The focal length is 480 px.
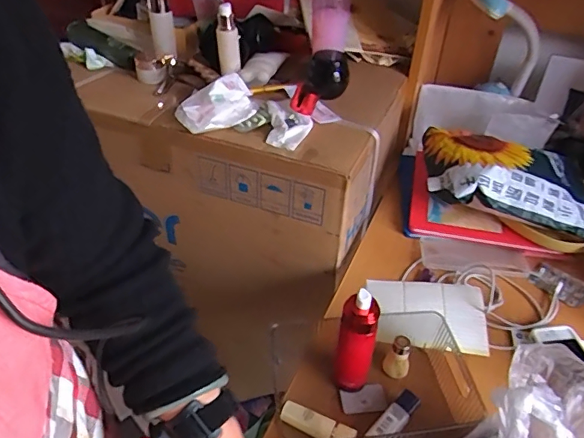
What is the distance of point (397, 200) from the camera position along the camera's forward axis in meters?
1.070

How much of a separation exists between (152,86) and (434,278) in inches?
23.26

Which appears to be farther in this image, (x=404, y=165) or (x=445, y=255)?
(x=404, y=165)

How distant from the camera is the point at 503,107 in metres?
0.923

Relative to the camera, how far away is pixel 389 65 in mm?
924

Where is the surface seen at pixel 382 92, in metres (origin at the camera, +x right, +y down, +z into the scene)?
(0.170, -0.239, 0.904)

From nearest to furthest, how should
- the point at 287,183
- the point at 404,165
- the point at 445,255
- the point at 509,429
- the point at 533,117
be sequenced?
the point at 509,429
the point at 287,183
the point at 445,255
the point at 533,117
the point at 404,165

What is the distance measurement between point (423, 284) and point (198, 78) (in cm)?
51.1

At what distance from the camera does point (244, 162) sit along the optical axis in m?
0.721

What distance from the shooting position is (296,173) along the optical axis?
697 millimetres

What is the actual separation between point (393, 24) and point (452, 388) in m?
0.724

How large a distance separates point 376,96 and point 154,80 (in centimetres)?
41.0

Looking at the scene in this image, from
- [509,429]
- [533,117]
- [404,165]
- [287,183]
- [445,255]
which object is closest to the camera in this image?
[509,429]

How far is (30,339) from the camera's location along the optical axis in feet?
0.694

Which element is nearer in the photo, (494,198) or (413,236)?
(494,198)

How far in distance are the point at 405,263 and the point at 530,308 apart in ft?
0.637

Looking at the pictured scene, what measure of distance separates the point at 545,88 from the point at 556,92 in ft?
0.078

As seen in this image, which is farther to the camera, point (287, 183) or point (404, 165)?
point (404, 165)

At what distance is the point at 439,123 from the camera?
0.975 m

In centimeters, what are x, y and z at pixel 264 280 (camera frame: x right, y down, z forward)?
(-4.9, 11.0, 85.7)

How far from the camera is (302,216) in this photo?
0.742m

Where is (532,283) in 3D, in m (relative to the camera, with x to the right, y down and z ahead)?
(0.373, 0.100, 0.743)

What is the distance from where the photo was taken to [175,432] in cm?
37.8
